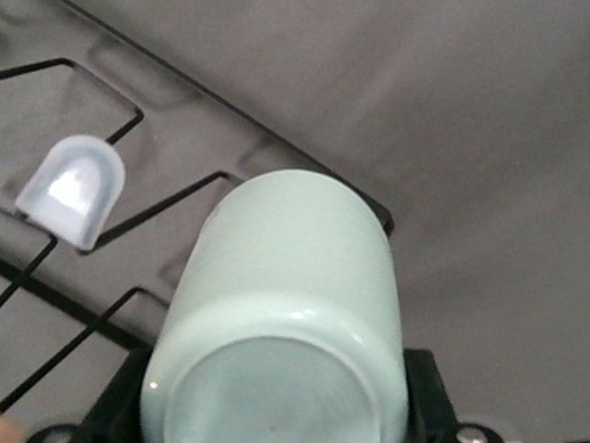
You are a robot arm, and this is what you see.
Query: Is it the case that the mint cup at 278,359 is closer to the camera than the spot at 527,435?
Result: Yes
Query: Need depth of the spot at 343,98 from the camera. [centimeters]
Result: 29.1 centimeters
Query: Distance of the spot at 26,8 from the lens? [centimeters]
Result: 27.7 centimeters
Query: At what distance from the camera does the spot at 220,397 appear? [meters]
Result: 0.128 meters
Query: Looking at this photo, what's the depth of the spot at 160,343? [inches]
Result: 5.2 inches
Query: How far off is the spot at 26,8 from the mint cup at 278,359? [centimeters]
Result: 23.0 centimeters
